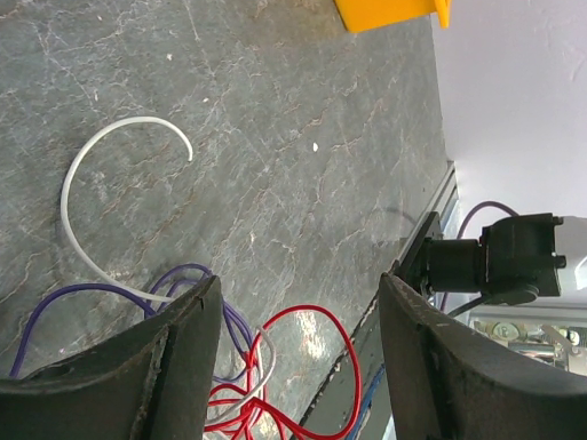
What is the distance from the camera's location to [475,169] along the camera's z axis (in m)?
0.757

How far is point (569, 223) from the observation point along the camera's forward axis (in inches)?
16.84

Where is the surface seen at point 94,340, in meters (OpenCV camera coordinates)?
(-0.068, 0.041, 0.154)

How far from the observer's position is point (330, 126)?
332mm

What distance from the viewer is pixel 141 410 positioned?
0.076 meters

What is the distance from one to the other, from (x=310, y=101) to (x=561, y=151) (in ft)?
1.869

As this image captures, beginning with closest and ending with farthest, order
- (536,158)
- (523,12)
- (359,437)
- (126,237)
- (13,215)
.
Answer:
(13,215) < (126,237) < (359,437) < (523,12) < (536,158)

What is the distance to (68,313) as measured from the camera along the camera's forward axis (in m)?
0.146

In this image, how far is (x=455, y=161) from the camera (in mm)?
761

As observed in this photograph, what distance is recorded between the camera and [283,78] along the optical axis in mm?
275

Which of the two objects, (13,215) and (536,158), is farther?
(536,158)

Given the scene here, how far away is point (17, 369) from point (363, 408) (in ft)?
0.925

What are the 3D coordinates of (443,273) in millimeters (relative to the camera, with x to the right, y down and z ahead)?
(168, 60, 496)

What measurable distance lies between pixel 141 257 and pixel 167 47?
8.9 centimetres

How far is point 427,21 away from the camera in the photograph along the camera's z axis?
0.639 metres

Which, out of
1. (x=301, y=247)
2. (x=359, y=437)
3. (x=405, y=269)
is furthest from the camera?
(x=405, y=269)

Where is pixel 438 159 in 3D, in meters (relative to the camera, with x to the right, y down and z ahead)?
(0.218, -0.091, 0.669)

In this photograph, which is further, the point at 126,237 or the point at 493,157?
the point at 493,157

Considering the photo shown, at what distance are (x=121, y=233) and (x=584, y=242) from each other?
41.6 cm

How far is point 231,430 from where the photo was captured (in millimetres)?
207

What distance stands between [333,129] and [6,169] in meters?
0.240

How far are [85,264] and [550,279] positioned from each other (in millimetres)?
422

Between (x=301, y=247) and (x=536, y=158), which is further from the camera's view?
(x=536, y=158)
